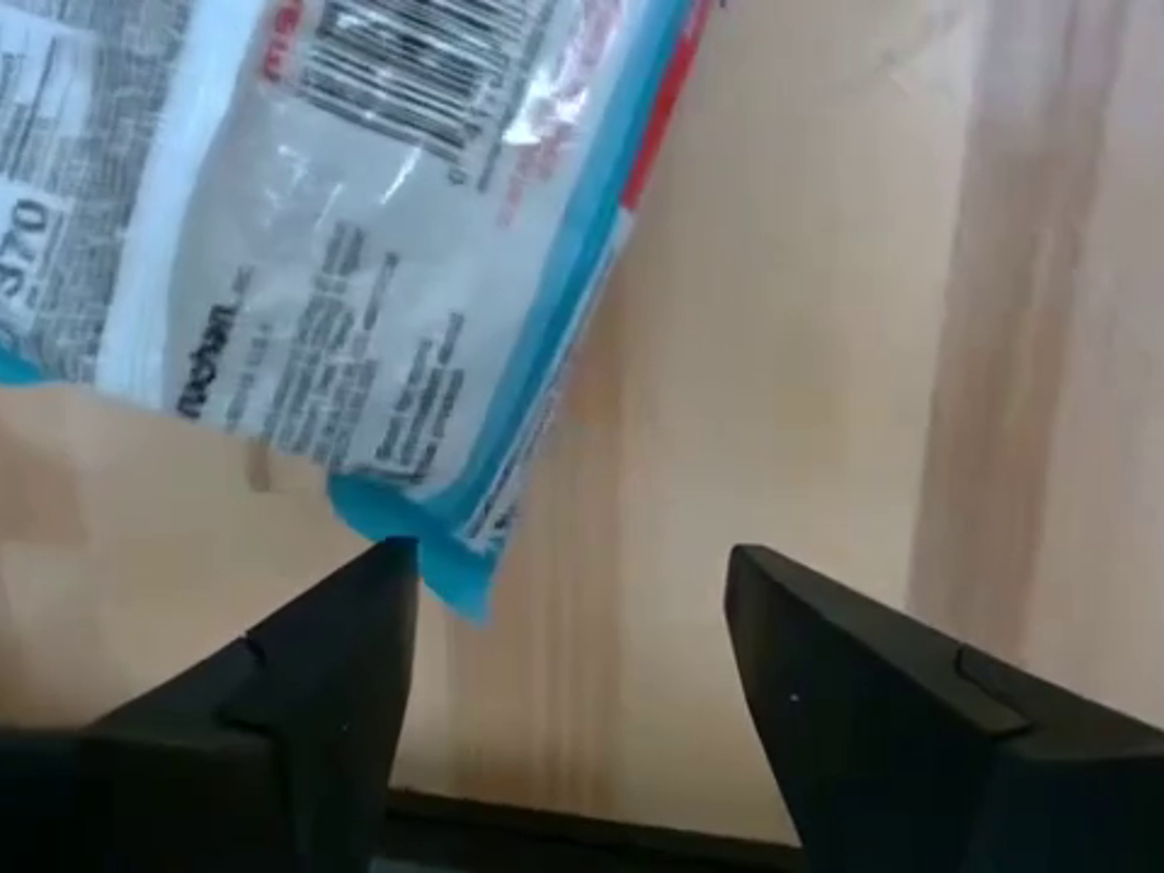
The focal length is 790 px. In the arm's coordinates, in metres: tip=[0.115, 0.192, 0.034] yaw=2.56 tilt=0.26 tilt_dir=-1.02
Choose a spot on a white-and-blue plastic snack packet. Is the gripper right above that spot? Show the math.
White-and-blue plastic snack packet: pixel (263, 214)
Spot straight below the gripper: (611, 483)
Gap right in the image ≈ -0.034 m
Gap up in the image ≈ 0.048 m
Image right, in the arm's axes = (cos(yaw), sin(yaw)) = (cos(2.56), sin(2.56)) = (-0.836, 0.549)
Image up, in the arm's axes = (-sin(yaw), cos(yaw)) = (-0.549, -0.836)
Move = gap right · image right + gap up · image up = -0.034 · (-0.836, 0.549) + 0.048 · (-0.549, -0.836) = (0.002, -0.059) m
Goal = tip + move = (0.115, 0.192) + (0.002, -0.059) = (0.117, 0.133) m
Distance to move = √(0.002² + (-0.059)²) = 0.059 m
Lined up (within 0.02 m)? 0.059 ≥ 0.02, so no
